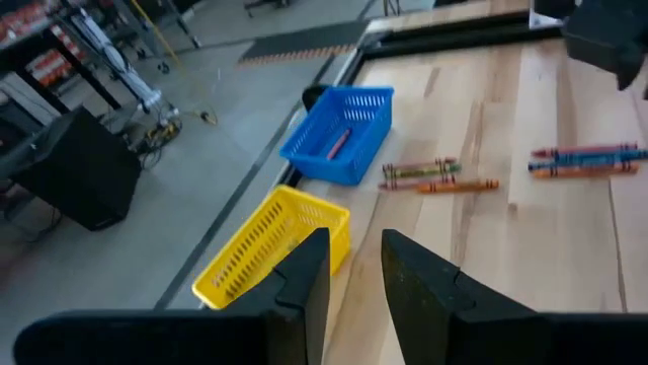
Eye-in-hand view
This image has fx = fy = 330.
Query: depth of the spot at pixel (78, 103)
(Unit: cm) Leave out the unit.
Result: 373.0
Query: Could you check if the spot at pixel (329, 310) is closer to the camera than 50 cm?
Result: Yes.
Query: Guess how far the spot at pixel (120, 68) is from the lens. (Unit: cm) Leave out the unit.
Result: 287.6
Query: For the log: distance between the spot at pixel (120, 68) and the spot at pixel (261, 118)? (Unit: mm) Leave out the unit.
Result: 1550
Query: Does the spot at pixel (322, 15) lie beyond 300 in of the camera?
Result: No.
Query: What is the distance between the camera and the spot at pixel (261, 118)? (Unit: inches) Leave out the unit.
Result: 92.9
